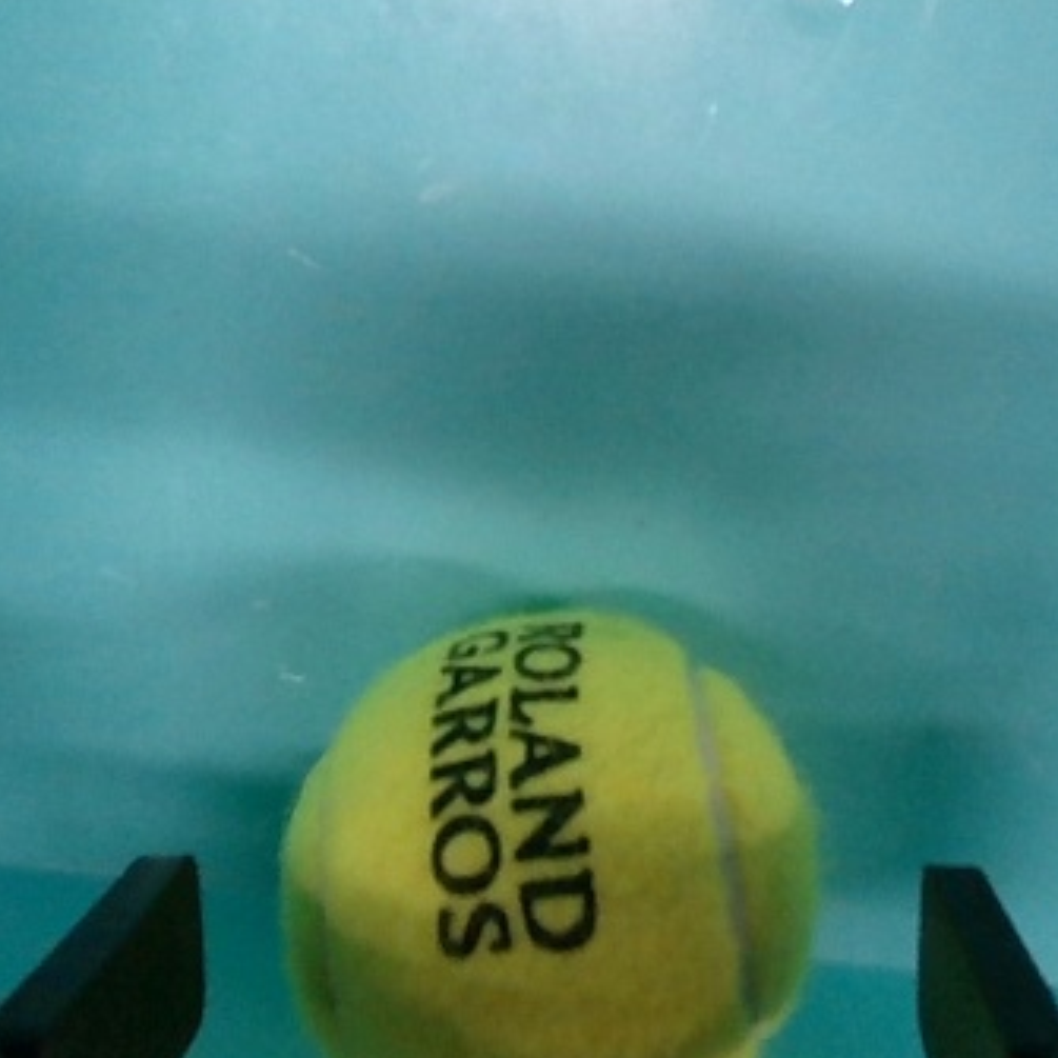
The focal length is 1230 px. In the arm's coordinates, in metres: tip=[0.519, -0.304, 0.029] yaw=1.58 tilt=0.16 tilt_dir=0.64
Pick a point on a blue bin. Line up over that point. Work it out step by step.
Blue bin: pixel (964, 206)
Where the gripper would land: (571, 895)
Offset right in the picture: about 0.058 m
Offset up in the picture: about 0.088 m
Picture right, in the arm's axes = (cos(yaw), sin(yaw)) = (cos(1.58), sin(1.58)) = (-0.009, 1.000)
Picture up, in the arm's axes = (-sin(yaw), cos(yaw)) = (-1.000, -0.009)
Move = offset right * picture right + offset up * picture up = 0.058 * (-0.009, 1.000) + 0.088 * (-1.000, -0.009) = (-0.089, 0.057) m
Target = tip + move = (0.519, -0.304) + (-0.089, 0.057) = (0.430, -0.247) m
Distance to move = sqrt((-0.089)^2 + 0.057^2) = 0.106 m
Already lined up (within 0.02 m)? 0.106 >= 0.02, so no
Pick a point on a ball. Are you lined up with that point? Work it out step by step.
Ball: pixel (551, 879)
Where the gripper would land: (571, 895)
Offset right in the picture: about -0.003 m
Offset up in the picture: about 0.018 m
Picture right, in the arm's axes = (cos(yaw), sin(yaw)) = (cos(1.58), sin(1.58)) = (-0.009, 1.000)
Picture up, in the arm's axes = (-sin(yaw), cos(yaw)) = (-1.000, -0.009)
Move = offset right * picture right + offset up * picture up = -0.003 * (-0.009, 1.000) + 0.018 * (-1.000, -0.009) = (-0.018, -0.003) m
Target = tip + move = (0.519, -0.304) + (-0.018, -0.003) = (0.501, -0.307) m
Distance to move = sqrt((-0.018)^2 + (-0.003)^2) = 0.018 m
Lined up (within 0.02 m)? 0.018 < 0.02, so yes
